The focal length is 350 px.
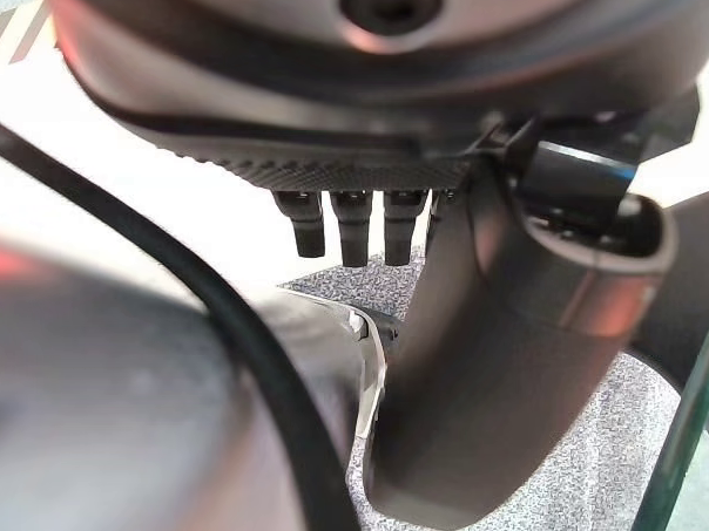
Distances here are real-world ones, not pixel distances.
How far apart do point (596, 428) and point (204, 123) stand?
28.02 inches

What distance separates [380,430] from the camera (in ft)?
0.32

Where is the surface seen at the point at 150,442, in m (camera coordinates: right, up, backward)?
(-0.034, -0.030, -0.061)

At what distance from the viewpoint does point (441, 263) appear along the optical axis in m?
0.08

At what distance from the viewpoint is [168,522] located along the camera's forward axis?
0.06m

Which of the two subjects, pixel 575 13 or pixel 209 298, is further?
pixel 209 298

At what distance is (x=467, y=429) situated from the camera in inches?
3.05

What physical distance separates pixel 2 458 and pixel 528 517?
0.68 meters

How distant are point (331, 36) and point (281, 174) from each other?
0.04 meters

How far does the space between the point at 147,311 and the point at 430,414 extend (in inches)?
2.58

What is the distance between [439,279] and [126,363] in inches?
2.44

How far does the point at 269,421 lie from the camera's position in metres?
0.07

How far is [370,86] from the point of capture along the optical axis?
0.181 feet

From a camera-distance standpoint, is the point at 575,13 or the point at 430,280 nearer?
the point at 575,13

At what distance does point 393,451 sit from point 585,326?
59 millimetres

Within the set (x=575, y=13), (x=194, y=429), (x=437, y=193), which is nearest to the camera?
(x=575, y=13)

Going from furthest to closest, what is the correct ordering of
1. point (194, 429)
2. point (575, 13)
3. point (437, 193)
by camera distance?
point (437, 193)
point (194, 429)
point (575, 13)

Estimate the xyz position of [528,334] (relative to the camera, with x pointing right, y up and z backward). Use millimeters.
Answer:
(31, -13, -62)

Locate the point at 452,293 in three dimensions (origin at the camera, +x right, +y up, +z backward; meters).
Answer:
(0.020, -0.006, -0.071)

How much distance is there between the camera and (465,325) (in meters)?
0.07

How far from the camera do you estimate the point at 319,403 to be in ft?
0.29

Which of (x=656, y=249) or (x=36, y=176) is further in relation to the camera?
(x=36, y=176)

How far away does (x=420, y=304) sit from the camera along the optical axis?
0.09 metres
